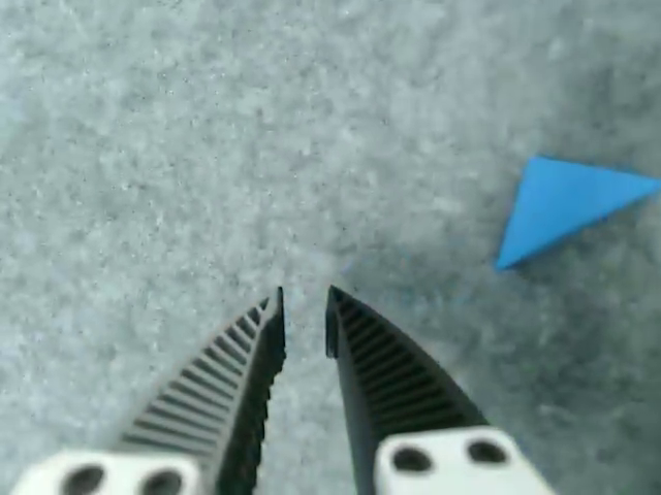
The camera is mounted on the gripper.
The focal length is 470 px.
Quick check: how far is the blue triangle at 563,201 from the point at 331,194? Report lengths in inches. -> 2.5
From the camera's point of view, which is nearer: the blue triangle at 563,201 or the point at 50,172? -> blue triangle at 563,201
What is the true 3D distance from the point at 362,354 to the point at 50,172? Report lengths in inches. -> 5.4
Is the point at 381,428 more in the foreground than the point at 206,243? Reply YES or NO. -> YES
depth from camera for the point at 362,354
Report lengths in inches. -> 4.0
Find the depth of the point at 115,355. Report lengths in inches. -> 6.2
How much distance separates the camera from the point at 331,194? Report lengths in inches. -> 5.7
